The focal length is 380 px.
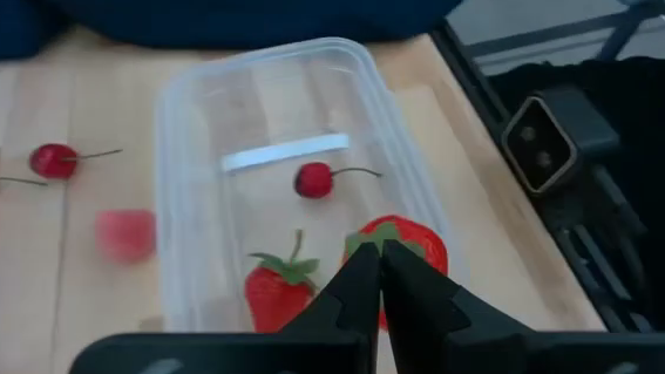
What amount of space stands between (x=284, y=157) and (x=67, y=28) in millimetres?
233

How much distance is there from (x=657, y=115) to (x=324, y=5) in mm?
264

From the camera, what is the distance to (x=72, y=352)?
19.6 centimetres

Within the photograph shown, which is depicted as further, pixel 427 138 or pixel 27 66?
pixel 27 66

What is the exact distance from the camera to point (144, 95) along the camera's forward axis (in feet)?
0.925

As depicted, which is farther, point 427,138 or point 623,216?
point 427,138

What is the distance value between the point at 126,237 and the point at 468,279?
18.8 cm

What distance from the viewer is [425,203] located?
0.229 metres

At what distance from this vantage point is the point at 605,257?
0.664ft

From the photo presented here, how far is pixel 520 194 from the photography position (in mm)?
231

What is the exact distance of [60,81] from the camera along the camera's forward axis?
293 millimetres

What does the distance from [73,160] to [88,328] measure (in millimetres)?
108

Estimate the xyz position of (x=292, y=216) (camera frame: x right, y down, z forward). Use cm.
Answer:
(-2.4, 1.8, 22.9)

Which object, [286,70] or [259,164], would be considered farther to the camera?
[286,70]

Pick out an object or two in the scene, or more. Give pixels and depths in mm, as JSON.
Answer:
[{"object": "cherry", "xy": [313, 181], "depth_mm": 220}, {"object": "strawberry", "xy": [271, 296], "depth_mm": 185}]

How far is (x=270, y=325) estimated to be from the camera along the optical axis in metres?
0.184

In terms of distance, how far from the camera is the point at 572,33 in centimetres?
125.9

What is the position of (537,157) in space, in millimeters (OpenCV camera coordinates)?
(118, -17, 214)
